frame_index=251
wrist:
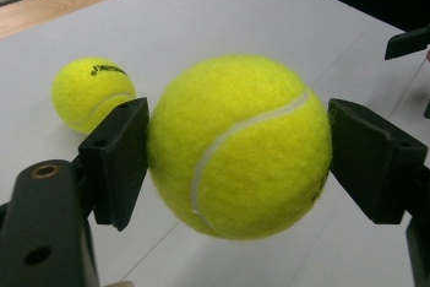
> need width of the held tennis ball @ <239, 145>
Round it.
6 centimeters
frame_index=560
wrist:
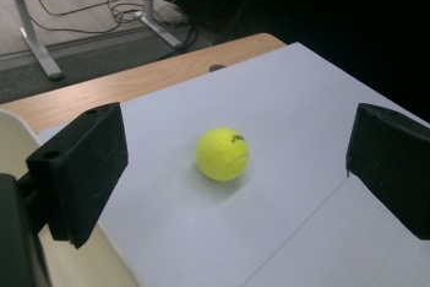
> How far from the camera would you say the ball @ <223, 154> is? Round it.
30 centimeters
